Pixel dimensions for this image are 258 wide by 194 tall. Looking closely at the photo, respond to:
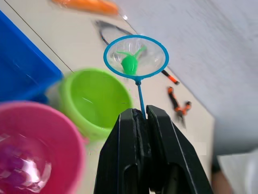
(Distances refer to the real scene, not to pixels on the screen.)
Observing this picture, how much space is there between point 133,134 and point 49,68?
220 mm

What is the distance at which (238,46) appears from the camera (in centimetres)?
55.4

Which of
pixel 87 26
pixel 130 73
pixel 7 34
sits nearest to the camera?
pixel 130 73

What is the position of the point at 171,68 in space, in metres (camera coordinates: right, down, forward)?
(0.163, -0.107, 0.613)

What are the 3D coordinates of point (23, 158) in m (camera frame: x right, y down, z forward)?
(-0.125, 0.073, 0.187)

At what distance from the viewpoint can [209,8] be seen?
0.543 meters

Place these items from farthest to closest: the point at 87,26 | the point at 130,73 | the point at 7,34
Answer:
the point at 87,26, the point at 7,34, the point at 130,73

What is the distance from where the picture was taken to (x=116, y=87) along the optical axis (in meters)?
0.263

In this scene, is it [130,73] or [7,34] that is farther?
[7,34]

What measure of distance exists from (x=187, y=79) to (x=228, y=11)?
0.884 feet

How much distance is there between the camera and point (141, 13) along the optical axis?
63.9 centimetres

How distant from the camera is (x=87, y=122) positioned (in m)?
0.193

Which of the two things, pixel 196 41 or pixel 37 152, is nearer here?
pixel 37 152

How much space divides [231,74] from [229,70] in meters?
0.020

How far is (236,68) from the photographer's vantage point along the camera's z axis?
58.8 cm

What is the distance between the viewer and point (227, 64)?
595 millimetres

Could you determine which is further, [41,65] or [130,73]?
[41,65]

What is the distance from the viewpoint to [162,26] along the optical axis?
0.630 meters

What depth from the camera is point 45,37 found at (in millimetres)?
344

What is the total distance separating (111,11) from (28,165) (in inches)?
22.05

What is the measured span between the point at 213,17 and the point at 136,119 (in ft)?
2.049

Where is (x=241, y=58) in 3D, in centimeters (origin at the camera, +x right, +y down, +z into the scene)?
(40.7, -13.9, 56.5)

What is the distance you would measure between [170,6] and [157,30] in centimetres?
9.5
